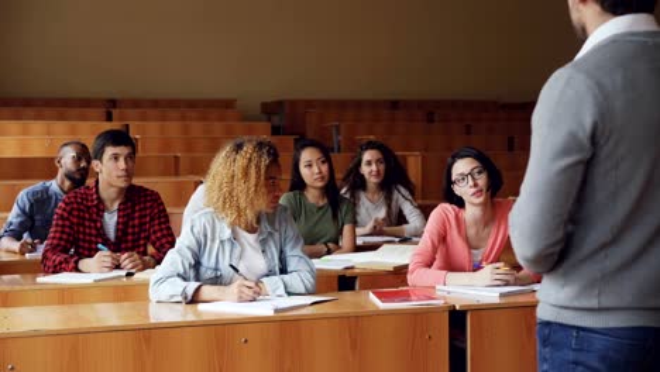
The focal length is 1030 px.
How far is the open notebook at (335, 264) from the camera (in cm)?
436.1
